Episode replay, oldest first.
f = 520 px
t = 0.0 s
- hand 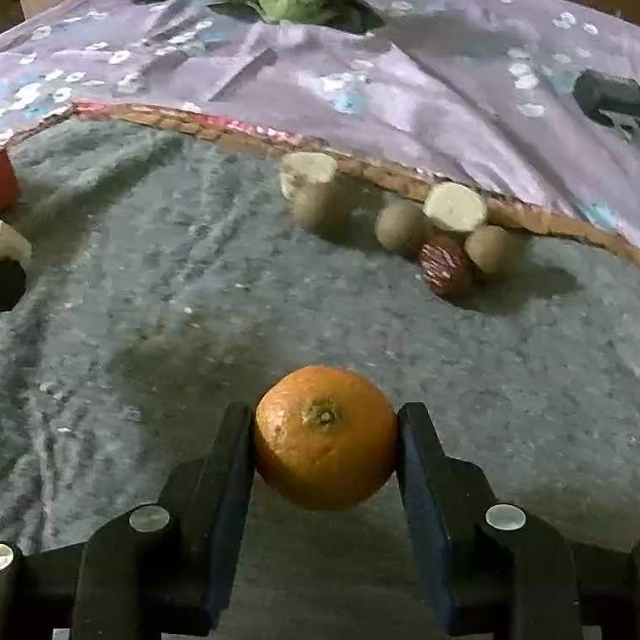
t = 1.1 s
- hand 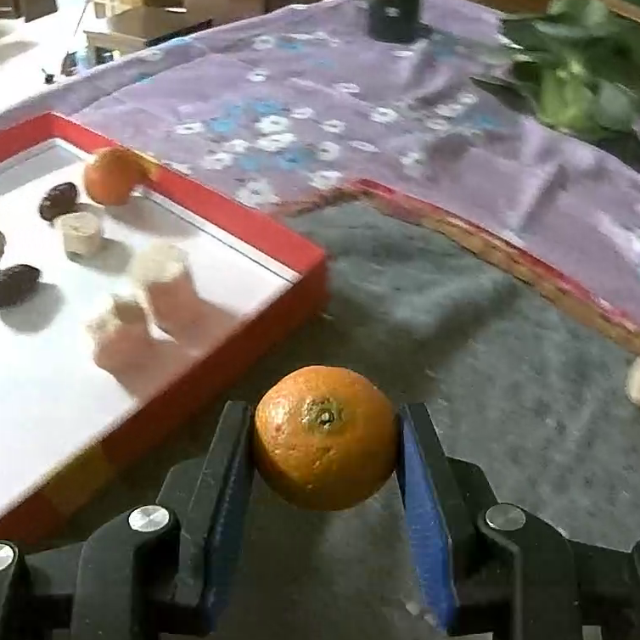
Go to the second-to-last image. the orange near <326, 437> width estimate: 0.031 metres
